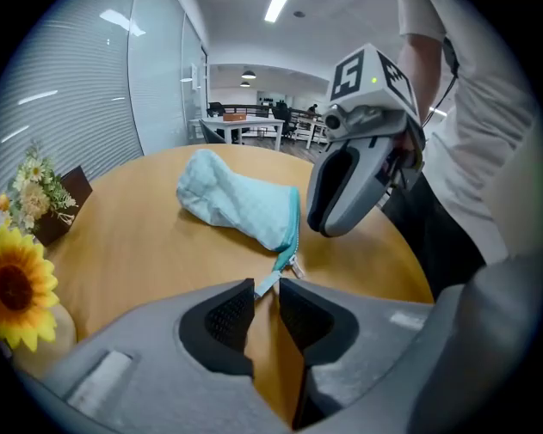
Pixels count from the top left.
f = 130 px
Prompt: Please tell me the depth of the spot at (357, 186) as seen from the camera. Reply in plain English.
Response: The spot at (357, 186) sits 3.7 inches from the camera.

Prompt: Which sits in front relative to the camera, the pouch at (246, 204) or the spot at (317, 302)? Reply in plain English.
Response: Of the pouch at (246, 204) and the spot at (317, 302), nearest the camera position is the spot at (317, 302).

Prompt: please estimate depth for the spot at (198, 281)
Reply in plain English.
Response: The spot at (198, 281) has a depth from the camera of 4.5 inches.

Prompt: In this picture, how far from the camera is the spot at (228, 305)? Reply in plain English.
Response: Relative to the camera, the spot at (228, 305) sits at a depth of 2.8 inches.

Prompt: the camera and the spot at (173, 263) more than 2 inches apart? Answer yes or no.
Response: yes

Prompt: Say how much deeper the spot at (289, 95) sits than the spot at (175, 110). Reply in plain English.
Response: The difference in camera distance, the spot at (289, 95) minus the spot at (175, 110), is 112.9 inches.

